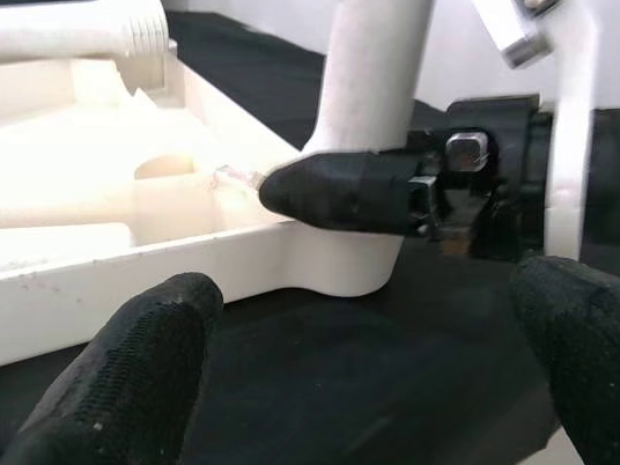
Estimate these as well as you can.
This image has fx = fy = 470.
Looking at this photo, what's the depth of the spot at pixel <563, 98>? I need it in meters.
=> Roughly 0.130 meters.
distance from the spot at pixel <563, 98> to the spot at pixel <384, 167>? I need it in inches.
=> Roughly 2.2 inches in a straight line.
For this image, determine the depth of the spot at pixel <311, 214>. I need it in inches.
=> The camera is 6.9 inches from the spot at pixel <311, 214>.
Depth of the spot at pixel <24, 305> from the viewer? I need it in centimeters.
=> Maybe 15.5 centimeters.
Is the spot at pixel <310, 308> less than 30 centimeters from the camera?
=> yes
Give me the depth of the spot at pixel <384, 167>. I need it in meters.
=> I'd estimate 0.156 meters.
